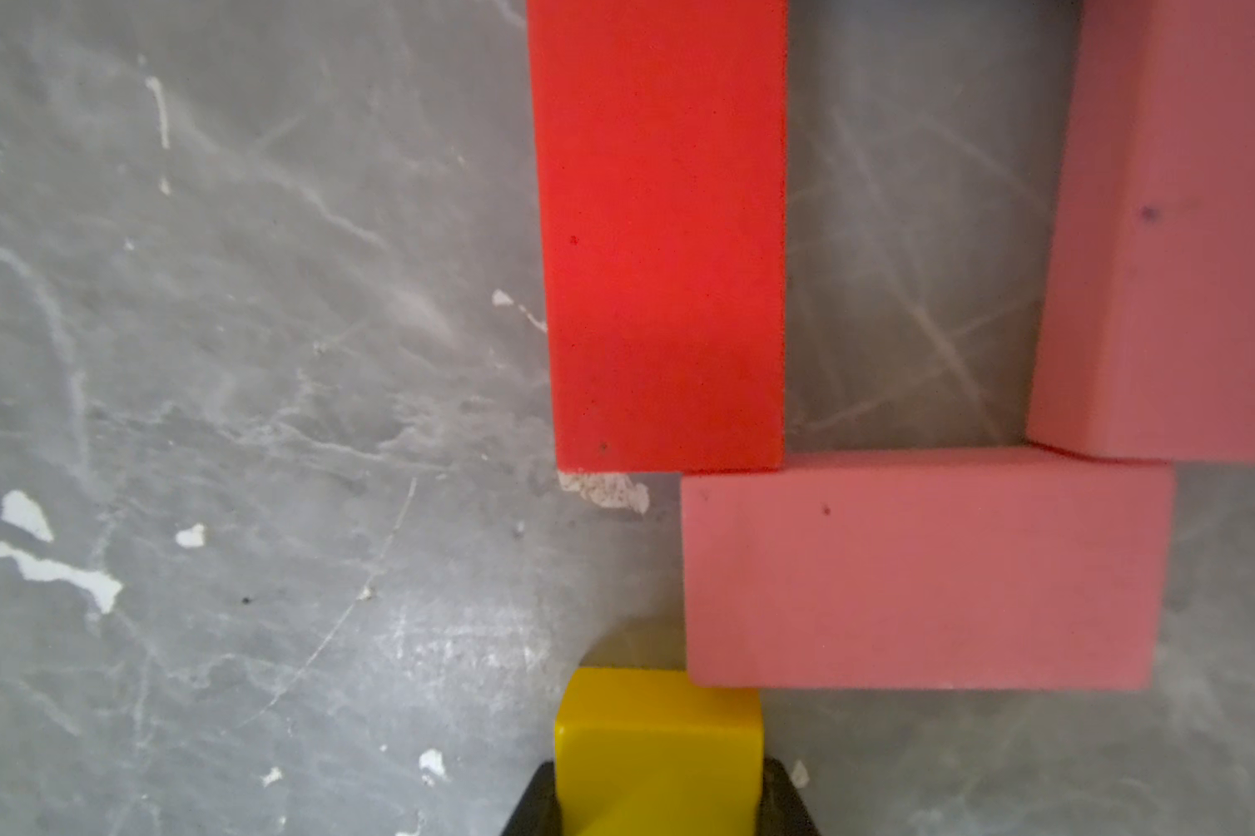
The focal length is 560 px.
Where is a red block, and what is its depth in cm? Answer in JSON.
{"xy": [663, 228], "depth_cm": 6.6}
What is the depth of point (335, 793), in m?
0.103
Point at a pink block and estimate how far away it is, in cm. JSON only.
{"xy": [921, 575], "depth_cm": 7.2}
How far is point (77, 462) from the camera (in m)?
0.094
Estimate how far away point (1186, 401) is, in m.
0.066
